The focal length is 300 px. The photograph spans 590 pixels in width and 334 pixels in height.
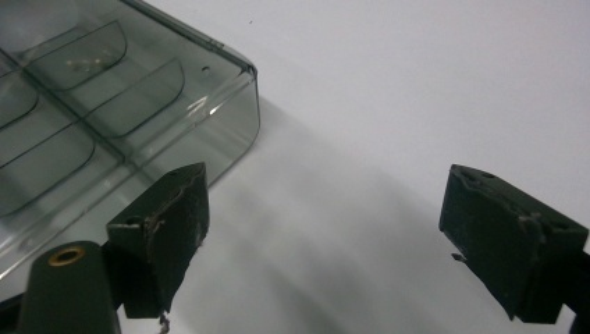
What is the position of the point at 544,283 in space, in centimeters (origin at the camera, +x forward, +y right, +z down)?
(6.3, 5.3, 2.5)

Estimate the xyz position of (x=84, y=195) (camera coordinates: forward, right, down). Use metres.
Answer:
(0.149, -0.104, 0.014)

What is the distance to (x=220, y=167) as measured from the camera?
159 millimetres

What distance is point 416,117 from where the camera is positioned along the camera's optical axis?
0.183 metres

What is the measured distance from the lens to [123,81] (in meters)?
0.194

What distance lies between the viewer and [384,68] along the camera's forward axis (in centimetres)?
20.7

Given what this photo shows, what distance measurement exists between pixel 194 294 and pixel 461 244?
0.103 m

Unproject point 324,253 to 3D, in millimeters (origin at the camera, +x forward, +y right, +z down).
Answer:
(136, 14, 39)

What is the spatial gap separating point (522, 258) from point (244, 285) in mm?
100

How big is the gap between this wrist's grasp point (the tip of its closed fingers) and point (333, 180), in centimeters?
4.7

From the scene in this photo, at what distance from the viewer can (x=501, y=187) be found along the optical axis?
7.6 cm

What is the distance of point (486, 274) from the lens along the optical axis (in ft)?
0.248

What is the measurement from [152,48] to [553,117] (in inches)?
9.84

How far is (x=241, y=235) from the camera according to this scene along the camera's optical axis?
0.461 feet

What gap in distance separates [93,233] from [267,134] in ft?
0.321

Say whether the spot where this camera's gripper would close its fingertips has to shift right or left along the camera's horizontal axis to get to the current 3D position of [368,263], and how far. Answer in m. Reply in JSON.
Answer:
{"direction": "right", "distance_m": 0.024}

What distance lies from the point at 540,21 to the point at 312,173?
0.239 meters

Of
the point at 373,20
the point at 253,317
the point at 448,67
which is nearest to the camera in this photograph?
the point at 253,317

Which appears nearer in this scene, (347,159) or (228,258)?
(228,258)

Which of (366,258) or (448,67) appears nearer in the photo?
(366,258)

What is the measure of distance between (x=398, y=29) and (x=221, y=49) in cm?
15.5

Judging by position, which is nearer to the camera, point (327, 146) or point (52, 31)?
point (327, 146)

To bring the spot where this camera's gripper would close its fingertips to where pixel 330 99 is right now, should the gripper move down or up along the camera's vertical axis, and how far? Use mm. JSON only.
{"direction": "up", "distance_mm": 49}

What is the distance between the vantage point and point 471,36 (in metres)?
0.230

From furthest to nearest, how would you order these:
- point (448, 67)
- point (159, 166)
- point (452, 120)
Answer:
point (448, 67) → point (452, 120) → point (159, 166)

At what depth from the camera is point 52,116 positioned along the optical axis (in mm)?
177

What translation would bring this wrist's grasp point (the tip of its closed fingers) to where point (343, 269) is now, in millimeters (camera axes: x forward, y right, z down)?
(20, 12, 39)
